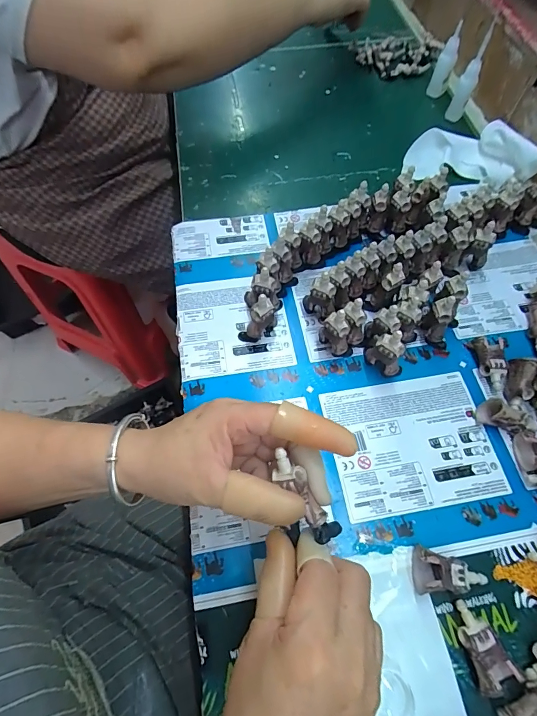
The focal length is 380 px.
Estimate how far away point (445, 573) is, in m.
0.264
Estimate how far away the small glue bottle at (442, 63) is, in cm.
52.4
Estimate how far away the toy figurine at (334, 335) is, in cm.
33.5
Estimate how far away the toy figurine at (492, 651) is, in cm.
25.2
